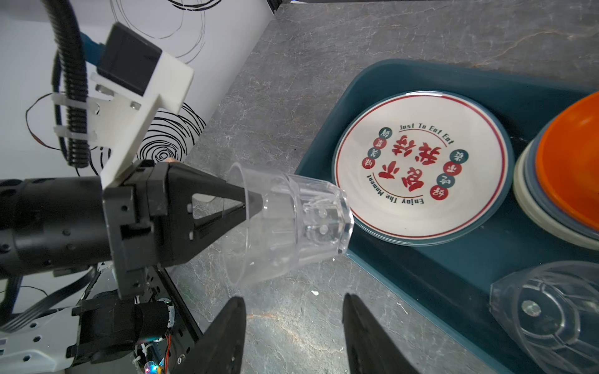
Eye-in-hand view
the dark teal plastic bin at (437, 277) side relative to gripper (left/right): right
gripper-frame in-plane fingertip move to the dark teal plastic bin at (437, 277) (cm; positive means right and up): [18, -12]
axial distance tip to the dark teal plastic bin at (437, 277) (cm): 12
